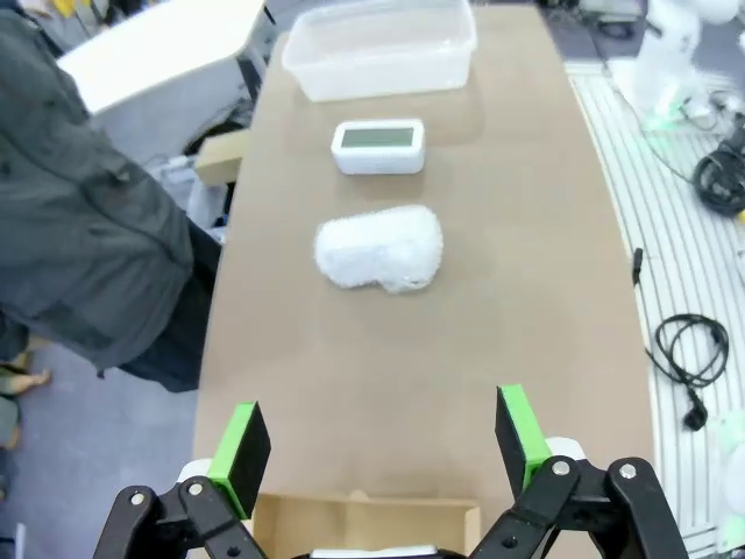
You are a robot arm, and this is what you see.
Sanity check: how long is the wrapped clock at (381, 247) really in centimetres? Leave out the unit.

15.5

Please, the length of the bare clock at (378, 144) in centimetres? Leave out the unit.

13.8

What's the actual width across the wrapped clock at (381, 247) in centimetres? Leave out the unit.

9.4

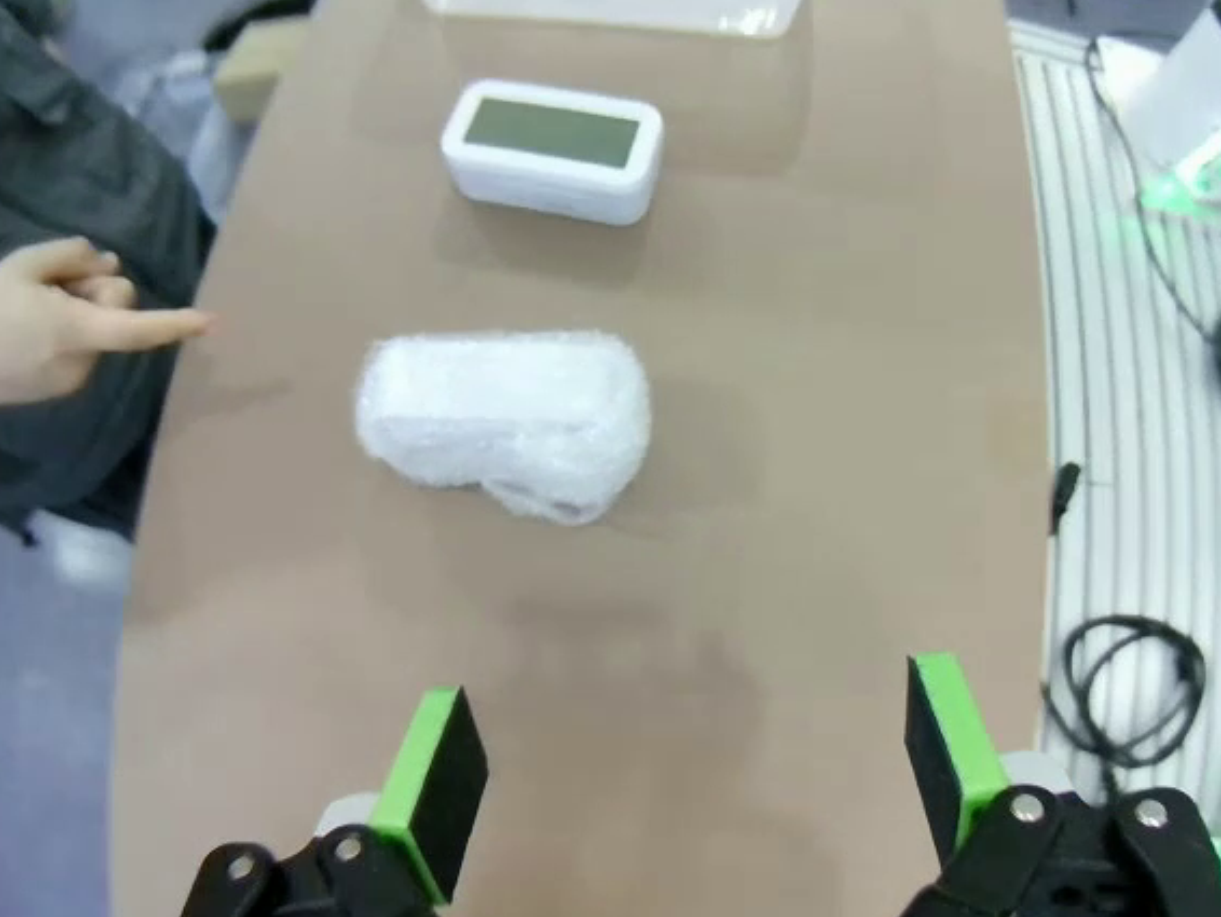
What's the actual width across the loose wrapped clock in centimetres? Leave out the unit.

8.9

